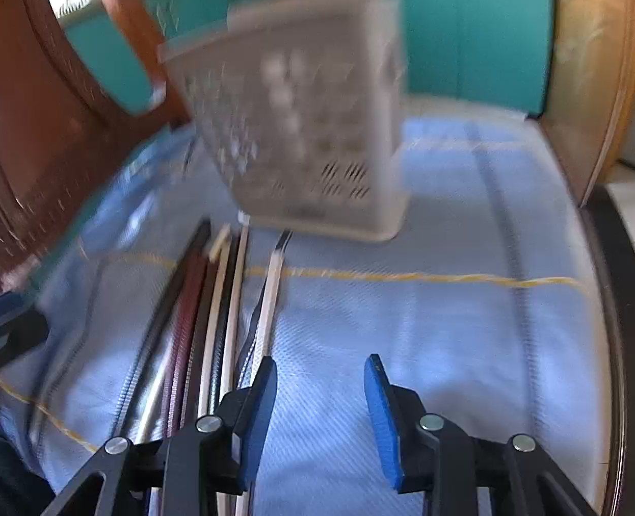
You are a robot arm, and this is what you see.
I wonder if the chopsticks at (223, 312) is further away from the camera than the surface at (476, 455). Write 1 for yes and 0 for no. 1
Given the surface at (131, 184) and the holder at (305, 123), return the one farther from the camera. the surface at (131, 184)
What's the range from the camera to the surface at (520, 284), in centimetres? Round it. ~17 centimetres
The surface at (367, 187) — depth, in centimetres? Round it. ~18 centimetres
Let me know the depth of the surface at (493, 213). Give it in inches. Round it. ~8 inches
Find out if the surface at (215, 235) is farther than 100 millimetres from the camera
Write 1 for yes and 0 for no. 1
